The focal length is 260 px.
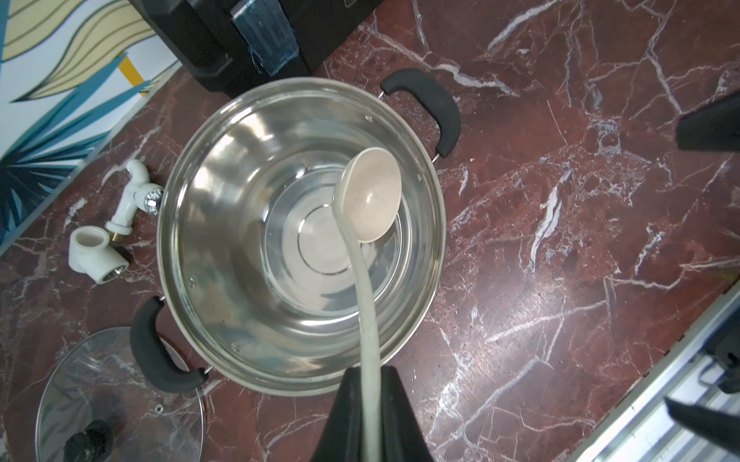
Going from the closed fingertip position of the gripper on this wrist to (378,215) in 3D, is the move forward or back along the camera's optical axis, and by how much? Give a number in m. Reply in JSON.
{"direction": "forward", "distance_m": 0.174}

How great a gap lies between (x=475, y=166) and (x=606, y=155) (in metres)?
0.16

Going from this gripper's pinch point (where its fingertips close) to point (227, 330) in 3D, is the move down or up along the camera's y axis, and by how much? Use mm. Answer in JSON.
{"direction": "down", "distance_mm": 40}

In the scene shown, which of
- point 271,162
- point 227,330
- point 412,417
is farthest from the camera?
point 271,162

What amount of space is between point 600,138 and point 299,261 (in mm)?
407

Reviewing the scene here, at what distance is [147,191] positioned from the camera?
33.7 cm

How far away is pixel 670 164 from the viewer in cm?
31.0

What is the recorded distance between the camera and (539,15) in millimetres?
345

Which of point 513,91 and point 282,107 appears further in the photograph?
point 513,91

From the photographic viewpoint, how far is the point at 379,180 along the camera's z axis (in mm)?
260

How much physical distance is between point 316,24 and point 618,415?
540 mm

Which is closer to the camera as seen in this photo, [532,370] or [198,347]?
[198,347]

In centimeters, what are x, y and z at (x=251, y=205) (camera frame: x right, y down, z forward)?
(-14.0, -2.8, 30.6)

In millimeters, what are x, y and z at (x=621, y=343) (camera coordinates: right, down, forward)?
(288, 122, 296)

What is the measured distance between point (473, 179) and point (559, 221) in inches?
4.37

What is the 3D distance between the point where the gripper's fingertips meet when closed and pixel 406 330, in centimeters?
12.4

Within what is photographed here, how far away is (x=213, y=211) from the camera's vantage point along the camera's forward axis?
0.27 metres

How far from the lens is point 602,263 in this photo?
307 mm

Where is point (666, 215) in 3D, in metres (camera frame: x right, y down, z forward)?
(0.350, -0.017, 0.305)

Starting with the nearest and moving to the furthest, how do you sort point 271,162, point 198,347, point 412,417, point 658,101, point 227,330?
1. point 412,417
2. point 198,347
3. point 227,330
4. point 271,162
5. point 658,101

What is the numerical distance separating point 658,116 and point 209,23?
1.647ft

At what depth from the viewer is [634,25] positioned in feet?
1.09

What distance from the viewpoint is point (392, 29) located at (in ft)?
1.20

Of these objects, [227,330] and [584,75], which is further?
[584,75]

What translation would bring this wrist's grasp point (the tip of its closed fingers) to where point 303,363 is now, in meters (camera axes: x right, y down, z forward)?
(-0.062, 0.065, 0.145)

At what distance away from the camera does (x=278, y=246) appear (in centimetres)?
34.2

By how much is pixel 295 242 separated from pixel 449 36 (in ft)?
1.10
